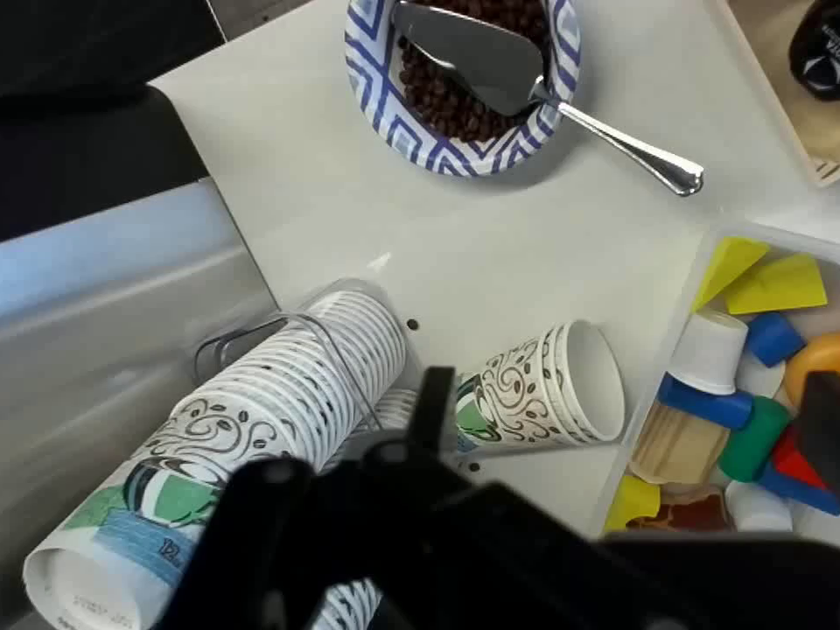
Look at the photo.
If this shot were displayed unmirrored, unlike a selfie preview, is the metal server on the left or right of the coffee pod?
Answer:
Left.
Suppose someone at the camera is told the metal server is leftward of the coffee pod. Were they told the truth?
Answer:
Yes.
